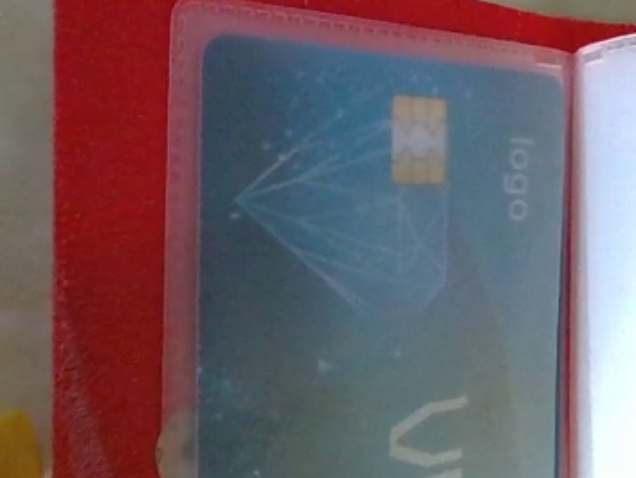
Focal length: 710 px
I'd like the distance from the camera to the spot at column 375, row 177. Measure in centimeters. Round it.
9 centimeters
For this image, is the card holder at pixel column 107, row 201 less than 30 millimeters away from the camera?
No
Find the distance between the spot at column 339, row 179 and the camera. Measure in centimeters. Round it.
9 centimeters
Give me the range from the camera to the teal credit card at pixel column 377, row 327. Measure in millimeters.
93 millimeters
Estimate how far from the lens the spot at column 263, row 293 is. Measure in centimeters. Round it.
8 centimeters
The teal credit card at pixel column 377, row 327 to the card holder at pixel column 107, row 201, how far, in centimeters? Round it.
4 centimeters
